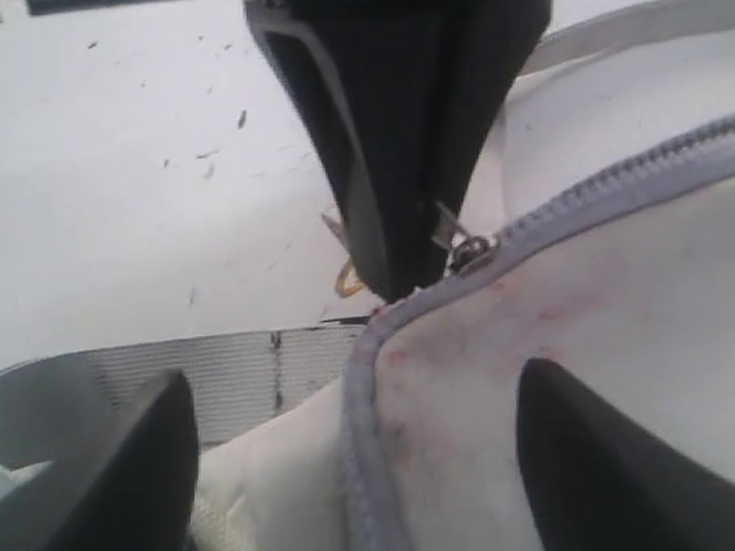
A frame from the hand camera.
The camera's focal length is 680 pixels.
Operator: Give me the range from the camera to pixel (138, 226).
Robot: In camera coordinates, pixel (138, 226) has a depth of 28.3 cm.
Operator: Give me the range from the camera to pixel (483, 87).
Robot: In camera coordinates, pixel (483, 87) has a depth of 13.6 cm.
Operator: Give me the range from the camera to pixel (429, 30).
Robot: In camera coordinates, pixel (429, 30) has a depth of 12.8 cm.
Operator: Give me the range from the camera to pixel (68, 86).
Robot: In camera coordinates, pixel (68, 86) has a depth of 30.7 cm.
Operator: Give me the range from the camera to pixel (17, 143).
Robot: In camera coordinates, pixel (17, 143) has a depth of 29.5 cm.
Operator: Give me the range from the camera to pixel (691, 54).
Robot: In camera coordinates, pixel (691, 54) has a depth of 33.5 cm.
